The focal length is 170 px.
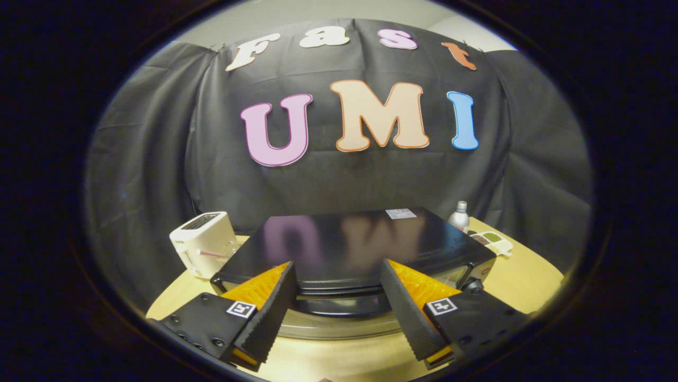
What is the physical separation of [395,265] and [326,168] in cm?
53.0

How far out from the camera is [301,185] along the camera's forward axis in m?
0.64

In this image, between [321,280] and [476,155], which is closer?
[321,280]

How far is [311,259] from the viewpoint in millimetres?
185

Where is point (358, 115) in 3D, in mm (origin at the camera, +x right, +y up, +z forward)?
(55, 331, 546)

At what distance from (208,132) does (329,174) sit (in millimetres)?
642

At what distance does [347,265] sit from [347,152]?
502mm

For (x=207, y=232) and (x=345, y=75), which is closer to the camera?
(x=207, y=232)

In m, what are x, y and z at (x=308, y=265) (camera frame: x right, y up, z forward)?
(-0.038, -0.084, 0.172)

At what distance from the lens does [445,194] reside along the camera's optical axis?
0.65m

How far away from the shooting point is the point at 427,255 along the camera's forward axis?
171mm

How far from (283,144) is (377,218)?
496 mm

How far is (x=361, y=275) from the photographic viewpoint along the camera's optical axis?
154 millimetres

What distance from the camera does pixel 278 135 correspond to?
1.921 feet

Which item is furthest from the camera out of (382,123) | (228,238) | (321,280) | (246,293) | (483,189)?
(483,189)

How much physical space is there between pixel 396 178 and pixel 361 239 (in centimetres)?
45.9

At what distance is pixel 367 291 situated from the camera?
0.14 metres

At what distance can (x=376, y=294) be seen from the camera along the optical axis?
5.50 inches

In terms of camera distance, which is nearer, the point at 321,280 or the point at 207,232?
the point at 321,280

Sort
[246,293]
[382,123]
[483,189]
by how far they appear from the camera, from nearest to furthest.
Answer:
[246,293] → [382,123] → [483,189]

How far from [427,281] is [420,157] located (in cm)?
60.4

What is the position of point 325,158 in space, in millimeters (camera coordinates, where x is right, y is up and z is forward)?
(-64, 162, 604)

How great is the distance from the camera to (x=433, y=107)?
53.1 centimetres
